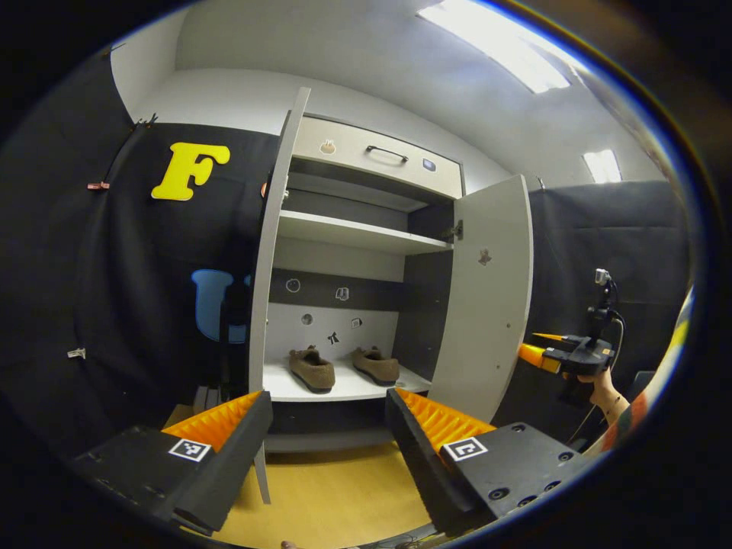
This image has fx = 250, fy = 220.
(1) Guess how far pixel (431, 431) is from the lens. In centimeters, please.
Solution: 8.9 cm
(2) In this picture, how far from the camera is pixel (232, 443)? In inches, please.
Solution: 2.7 in
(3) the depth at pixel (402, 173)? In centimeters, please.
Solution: 61.8 cm
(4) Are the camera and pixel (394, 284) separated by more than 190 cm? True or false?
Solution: false
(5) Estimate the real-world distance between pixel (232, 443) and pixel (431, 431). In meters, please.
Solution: 0.090 m
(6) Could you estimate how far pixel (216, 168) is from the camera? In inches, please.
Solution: 32.4 in
